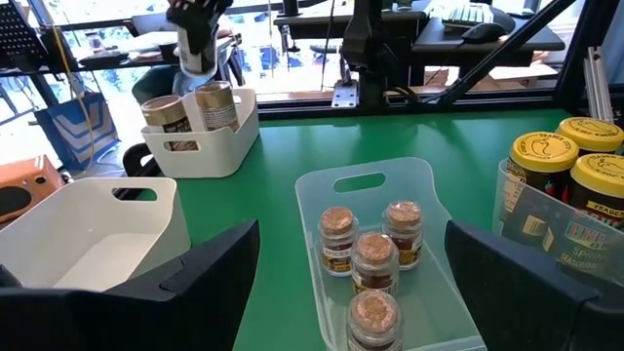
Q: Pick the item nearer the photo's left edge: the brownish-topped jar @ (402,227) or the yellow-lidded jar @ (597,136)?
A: The brownish-topped jar.
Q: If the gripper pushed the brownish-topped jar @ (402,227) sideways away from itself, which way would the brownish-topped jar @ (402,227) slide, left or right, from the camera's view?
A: Right.
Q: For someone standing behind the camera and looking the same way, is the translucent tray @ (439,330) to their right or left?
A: Right.
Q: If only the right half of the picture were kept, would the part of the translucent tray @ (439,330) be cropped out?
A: No.
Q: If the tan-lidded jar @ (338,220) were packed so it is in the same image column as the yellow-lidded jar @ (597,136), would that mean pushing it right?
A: Yes.
